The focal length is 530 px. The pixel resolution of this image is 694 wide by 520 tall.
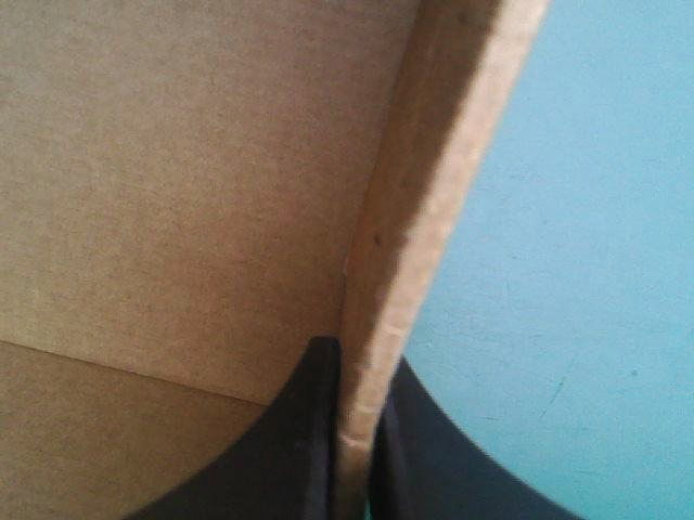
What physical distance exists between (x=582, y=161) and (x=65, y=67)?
0.227 metres

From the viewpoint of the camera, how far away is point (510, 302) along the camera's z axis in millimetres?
268

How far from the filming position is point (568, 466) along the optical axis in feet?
0.875

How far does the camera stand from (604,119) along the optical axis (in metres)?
0.267

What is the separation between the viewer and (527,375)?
0.268 metres

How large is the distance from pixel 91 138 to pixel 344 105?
8.0 cm

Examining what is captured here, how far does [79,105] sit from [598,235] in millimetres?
233

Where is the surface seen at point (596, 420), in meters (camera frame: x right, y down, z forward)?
(0.124, 0.092, 0.268)

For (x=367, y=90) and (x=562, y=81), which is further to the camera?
(x=562, y=81)

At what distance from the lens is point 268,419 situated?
0.084m

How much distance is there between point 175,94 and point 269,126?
30mm

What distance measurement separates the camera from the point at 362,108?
6.77 inches

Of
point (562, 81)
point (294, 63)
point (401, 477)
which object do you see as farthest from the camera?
point (562, 81)

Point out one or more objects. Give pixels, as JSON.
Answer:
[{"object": "wall", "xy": [434, 183]}]

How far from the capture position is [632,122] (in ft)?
0.875

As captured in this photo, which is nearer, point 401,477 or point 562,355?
point 401,477

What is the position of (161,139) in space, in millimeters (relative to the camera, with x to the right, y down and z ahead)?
(-58, -30, 170)

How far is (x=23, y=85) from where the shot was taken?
16.4 centimetres
